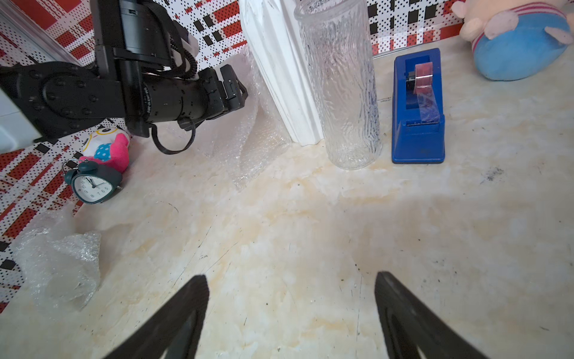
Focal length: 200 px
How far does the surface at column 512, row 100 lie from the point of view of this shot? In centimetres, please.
Depth: 28.5 cm.

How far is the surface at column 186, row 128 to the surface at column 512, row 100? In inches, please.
I get 19.0 in.

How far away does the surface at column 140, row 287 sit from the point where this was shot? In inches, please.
I'd estimate 13.3 in.

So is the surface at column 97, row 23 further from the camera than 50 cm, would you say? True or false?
false

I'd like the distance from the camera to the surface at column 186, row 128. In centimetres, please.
The camera is 32.1 cm from the surface at column 186, row 128.

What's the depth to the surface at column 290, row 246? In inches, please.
Close to 11.2 in.

